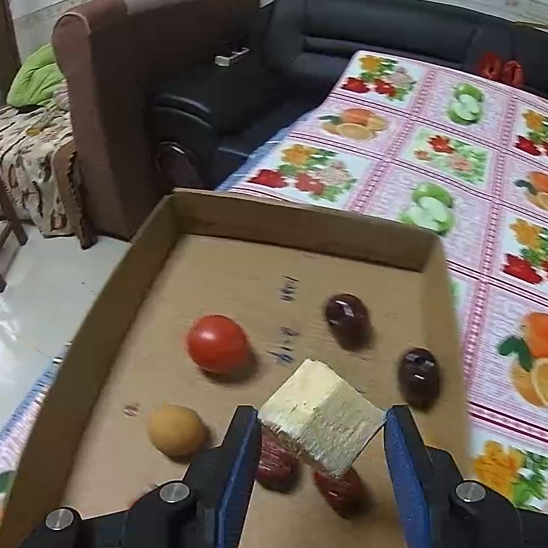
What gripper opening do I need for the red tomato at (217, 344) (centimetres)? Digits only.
3.3
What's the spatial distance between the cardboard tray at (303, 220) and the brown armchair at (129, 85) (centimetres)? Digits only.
116.4
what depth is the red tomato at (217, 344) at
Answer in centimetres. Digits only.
20.6
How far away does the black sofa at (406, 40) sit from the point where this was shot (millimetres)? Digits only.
1195
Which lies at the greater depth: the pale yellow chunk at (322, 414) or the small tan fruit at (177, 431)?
small tan fruit
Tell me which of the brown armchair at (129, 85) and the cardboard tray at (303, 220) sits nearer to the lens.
cardboard tray
